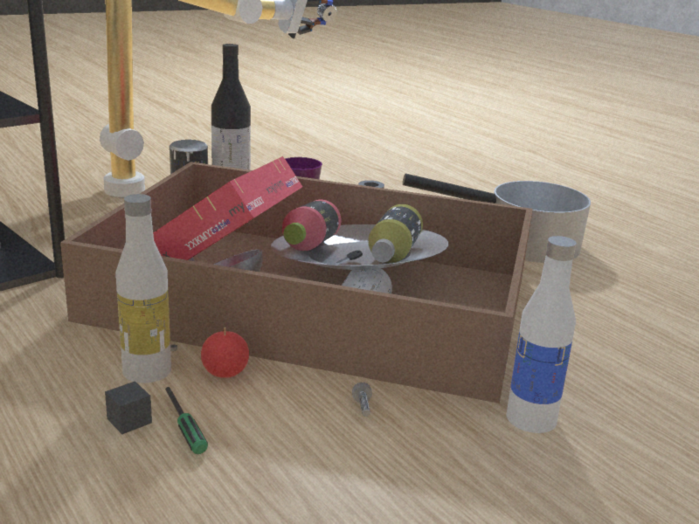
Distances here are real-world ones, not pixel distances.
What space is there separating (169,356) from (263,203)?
0.241 m

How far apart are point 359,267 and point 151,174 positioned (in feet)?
2.512

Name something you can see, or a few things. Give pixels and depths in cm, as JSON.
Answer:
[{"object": "gear", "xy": [327, 11], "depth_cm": 182.3}, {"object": "bottle", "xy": [142, 298], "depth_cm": 95.2}]

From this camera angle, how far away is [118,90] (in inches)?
59.98

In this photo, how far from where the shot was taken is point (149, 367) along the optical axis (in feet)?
3.255

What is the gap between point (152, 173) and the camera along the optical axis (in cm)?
174.5

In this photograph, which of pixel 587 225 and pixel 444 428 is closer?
pixel 444 428

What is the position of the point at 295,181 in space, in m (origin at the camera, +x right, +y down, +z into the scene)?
(-0.082, -0.124, 1.239)

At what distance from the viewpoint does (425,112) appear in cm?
240.0

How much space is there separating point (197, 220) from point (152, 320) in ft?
0.544

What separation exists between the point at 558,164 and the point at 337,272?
2.869 feet

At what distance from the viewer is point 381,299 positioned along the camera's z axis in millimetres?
987

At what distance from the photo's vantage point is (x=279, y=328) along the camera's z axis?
41.06 inches

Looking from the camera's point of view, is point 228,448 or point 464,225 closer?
point 228,448

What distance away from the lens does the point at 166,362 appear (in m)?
1.008

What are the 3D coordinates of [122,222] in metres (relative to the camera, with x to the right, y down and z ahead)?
(-0.341, -0.060, 1.216)

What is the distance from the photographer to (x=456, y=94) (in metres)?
2.650
